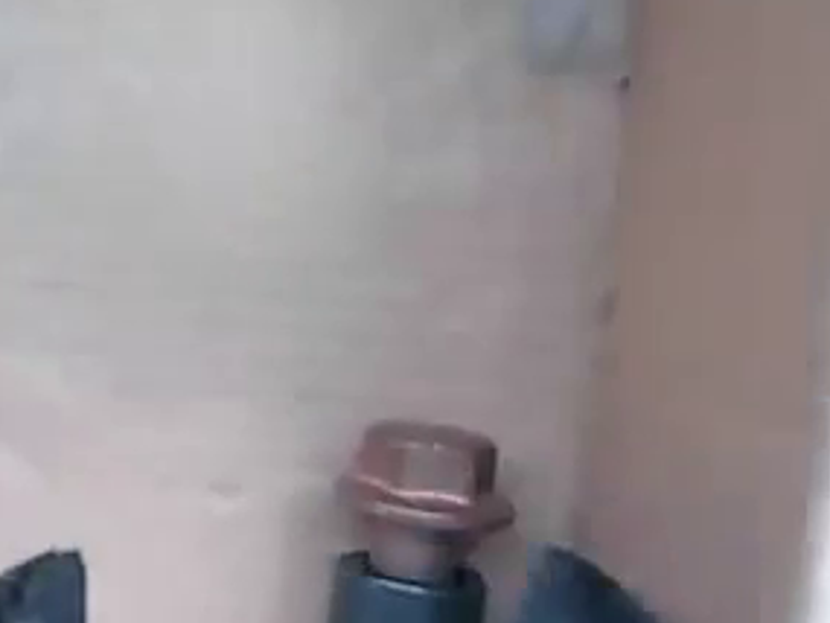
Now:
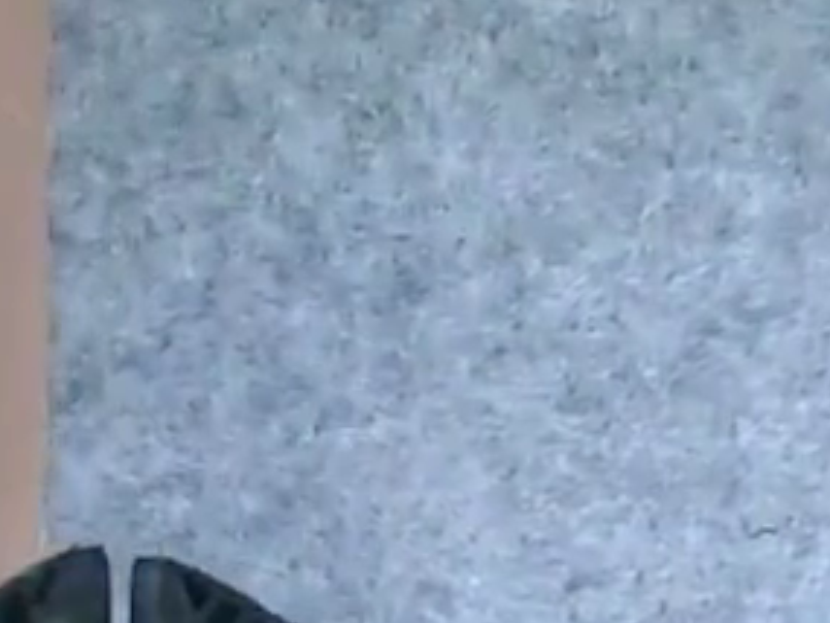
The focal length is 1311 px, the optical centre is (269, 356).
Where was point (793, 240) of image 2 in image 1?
out of view
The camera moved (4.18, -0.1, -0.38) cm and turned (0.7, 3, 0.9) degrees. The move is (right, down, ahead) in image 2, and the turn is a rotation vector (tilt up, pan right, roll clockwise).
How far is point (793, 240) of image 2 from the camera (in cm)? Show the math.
Match in image 1: out of view, so can't triangulate
Depth by eye ~ 16.5 cm
